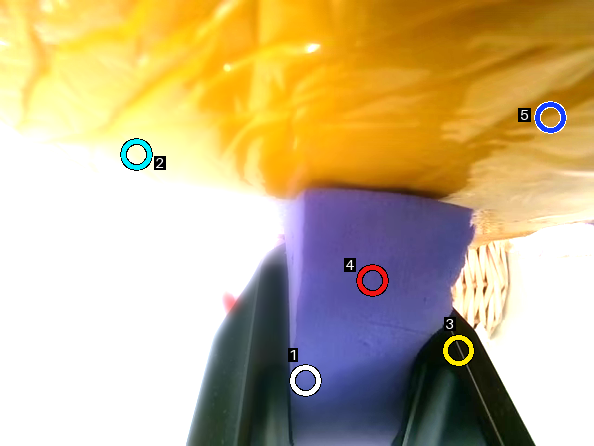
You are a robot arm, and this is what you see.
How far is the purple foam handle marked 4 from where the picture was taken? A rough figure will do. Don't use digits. Six centimetres
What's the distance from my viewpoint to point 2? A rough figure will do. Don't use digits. Six centimetres
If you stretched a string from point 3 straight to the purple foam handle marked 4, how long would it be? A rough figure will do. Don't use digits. Two centimetres
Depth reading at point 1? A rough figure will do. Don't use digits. Six centimetres
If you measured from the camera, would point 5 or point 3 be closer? Point 5
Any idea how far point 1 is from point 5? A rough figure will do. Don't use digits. Five centimetres
